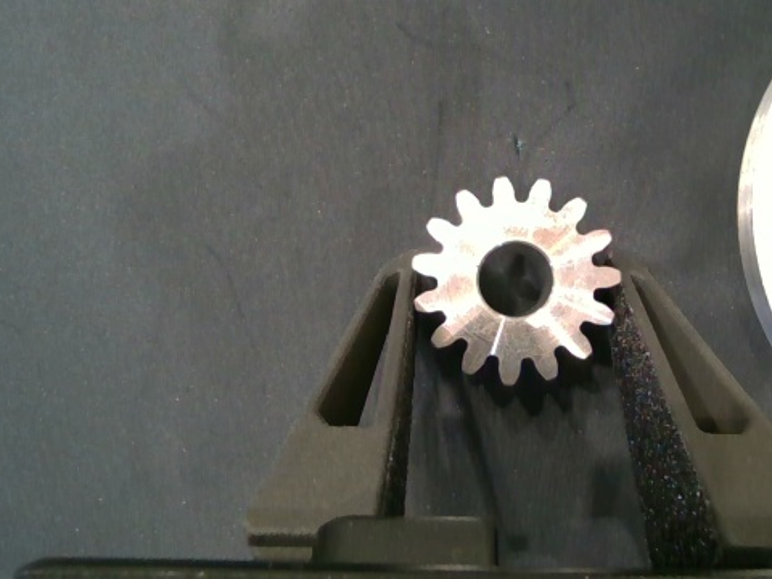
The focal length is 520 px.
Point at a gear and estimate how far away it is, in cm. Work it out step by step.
Position in the image: (518, 275)
Endpoints: (438, 285), (618, 272)
Span in pixels = √((618 − 438)² + (285 − 272)²) = 180 px
Physical span ≈ 3.9 cm
Distance = focal length × physical span ÷ span in pixels = 520 × 3.9 ÷ 180 = 11.3 cm
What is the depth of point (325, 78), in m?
0.131
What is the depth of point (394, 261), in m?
0.126
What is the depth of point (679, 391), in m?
0.083
